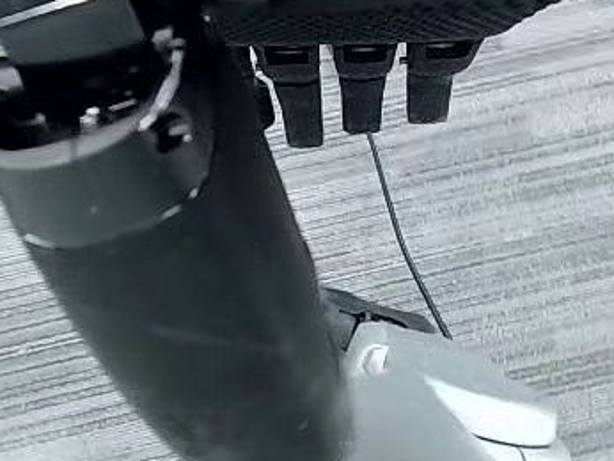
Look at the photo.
(1) Depth to pixel x=611, y=341, please. Measure in centimetres.
Solution: 56.2 cm.
(2) Depth to pixel x=561, y=55, please. Measure in centimetres.
Solution: 55.0 cm.
(3) Depth to pixel x=94, y=302, please. Measure in centimetres.
Solution: 7.1 cm.
(4) Depth to pixel x=231, y=382, please. Measure in centimetres.
Solution: 8.7 cm.
(5) Depth to pixel x=582, y=151, please. Measure in centimetres.
Solution: 55.4 cm.
(6) Depth to pixel x=231, y=419, please. Measure in centimetres.
Solution: 9.4 cm.
